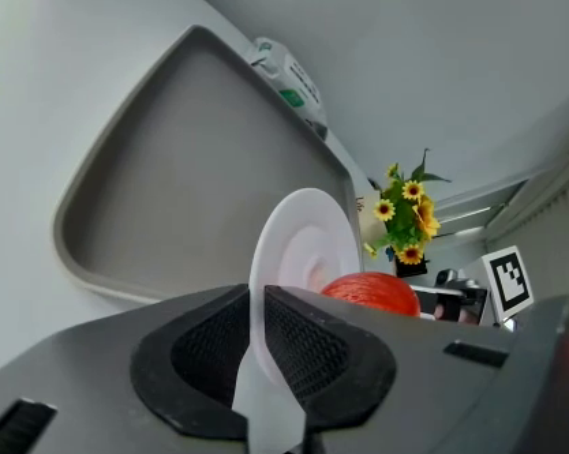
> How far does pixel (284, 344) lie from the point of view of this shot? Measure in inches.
3.9 in
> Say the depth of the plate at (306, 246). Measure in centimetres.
14.8 cm
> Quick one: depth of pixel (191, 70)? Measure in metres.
0.148 m
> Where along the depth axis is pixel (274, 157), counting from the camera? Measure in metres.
0.236 m
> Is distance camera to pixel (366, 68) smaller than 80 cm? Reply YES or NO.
YES
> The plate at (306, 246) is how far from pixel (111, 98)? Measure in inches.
7.3 in
